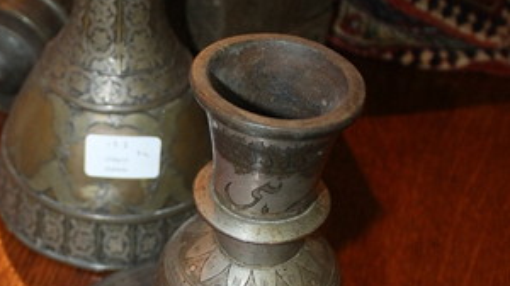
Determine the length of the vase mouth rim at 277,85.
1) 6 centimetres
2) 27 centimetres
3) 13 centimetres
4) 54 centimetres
1)
